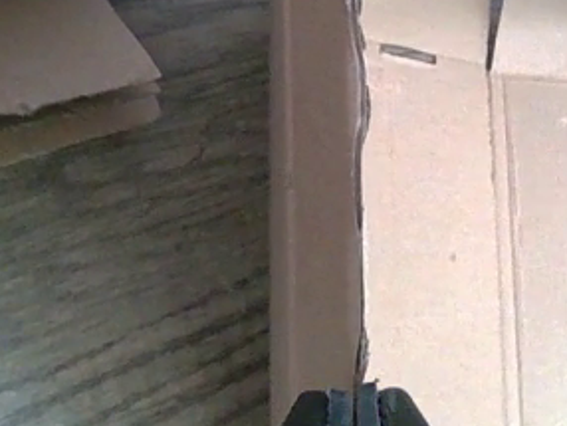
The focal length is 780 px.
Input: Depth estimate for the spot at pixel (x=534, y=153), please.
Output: 34.3 centimetres
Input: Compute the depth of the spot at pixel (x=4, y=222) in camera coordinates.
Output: 23.5 centimetres
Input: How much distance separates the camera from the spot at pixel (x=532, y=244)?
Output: 33.7 centimetres
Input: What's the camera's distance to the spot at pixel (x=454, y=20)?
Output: 33.0 centimetres
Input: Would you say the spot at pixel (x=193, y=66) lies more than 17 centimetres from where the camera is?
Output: yes
